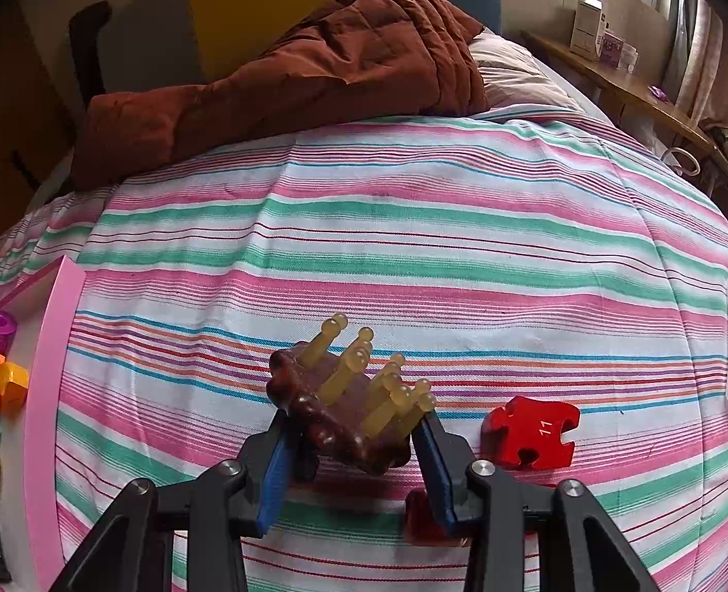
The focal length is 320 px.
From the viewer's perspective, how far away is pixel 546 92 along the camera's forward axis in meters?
0.298

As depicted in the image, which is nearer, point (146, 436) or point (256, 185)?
point (146, 436)

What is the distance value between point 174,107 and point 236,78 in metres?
0.079

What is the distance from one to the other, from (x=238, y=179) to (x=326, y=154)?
0.075 metres

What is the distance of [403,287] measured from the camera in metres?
0.172

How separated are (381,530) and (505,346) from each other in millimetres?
107

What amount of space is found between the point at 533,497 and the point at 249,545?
12.1 centimetres

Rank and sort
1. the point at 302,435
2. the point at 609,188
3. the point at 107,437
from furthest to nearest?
the point at 609,188, the point at 107,437, the point at 302,435

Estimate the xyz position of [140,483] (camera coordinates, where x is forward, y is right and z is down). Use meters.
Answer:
(0.058, -0.061, 0.049)

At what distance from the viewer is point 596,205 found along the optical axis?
204 mm

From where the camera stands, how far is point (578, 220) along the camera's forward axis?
0.195 m

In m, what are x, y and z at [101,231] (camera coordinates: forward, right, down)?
(0.216, -0.246, -0.068)

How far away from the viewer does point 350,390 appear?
0.098 metres

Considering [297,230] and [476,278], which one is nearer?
[476,278]

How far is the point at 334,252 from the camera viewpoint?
18.7 cm

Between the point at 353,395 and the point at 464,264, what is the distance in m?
0.114

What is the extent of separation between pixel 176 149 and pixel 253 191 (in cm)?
12.2

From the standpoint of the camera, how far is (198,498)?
5.8cm

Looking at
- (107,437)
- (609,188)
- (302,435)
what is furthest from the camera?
(609,188)

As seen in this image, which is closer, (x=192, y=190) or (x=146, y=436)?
(x=146, y=436)

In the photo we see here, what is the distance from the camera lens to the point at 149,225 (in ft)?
0.707

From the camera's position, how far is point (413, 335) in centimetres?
15.7

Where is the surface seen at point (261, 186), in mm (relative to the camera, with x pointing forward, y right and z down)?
(225, -78, -86)
